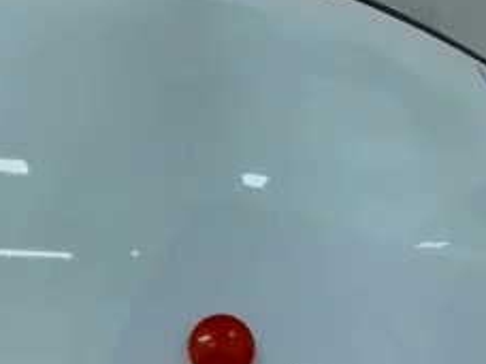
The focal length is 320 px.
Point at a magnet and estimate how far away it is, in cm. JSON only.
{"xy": [220, 345], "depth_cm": 13.6}
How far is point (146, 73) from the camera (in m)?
0.188
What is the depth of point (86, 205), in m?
0.146
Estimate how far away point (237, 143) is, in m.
0.195
